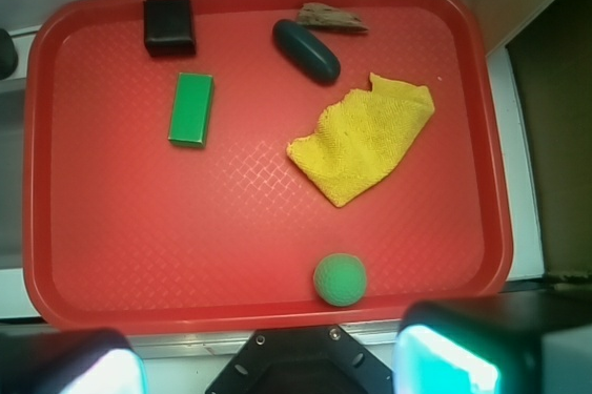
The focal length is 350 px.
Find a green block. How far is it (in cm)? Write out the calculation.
Position in the image: (191, 109)
Opposite edges: (186, 146), (196, 73)
Span in the image = sqrt((196 - 186)^2 + (146 - 73)^2) = 74 px
Physical span ≈ 6.3 cm
Distance = focal length * physical span / span in the image = 350 * 6.3 / 74 = 29.8 cm
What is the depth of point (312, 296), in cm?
28.0
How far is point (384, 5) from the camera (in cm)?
30.2
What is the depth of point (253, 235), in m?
0.283
